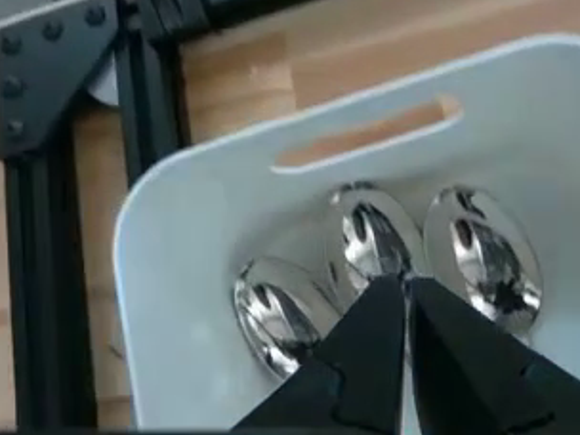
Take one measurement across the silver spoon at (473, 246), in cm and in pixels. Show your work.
Physical span ≈ 4.8 cm
Opposite edges: (431, 204), (539, 312)
Span in pixels = √((539 − 431)² + (312 − 204)²) = 153 px
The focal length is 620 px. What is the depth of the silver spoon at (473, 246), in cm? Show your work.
Depth = focal length × physical span ÷ span in pixels = 620 × 4.8 ÷ 153 = 19.5 cm
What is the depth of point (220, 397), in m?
0.195
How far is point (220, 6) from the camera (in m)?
0.250
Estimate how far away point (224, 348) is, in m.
0.204
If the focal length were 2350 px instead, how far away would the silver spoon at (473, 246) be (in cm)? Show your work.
Depth = focal length × physical span ÷ span in pixels = 2350 × 4.8 ÷ 153 = 73.7 cm
